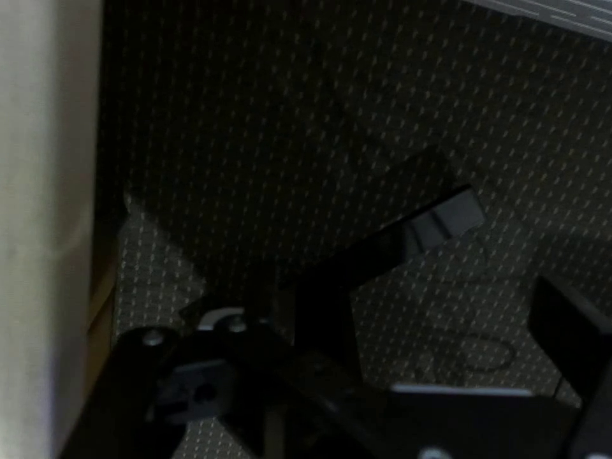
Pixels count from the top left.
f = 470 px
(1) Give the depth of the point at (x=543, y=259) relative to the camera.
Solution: 873 millimeters, roughly.
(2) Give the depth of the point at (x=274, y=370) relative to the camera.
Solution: 93 millimeters, roughly.
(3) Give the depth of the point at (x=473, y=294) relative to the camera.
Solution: 901 millimeters, roughly.
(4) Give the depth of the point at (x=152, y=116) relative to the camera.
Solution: 762 millimeters, roughly.
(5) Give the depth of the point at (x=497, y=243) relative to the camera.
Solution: 858 millimeters, roughly.
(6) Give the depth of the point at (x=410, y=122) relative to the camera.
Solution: 768 millimeters, roughly.
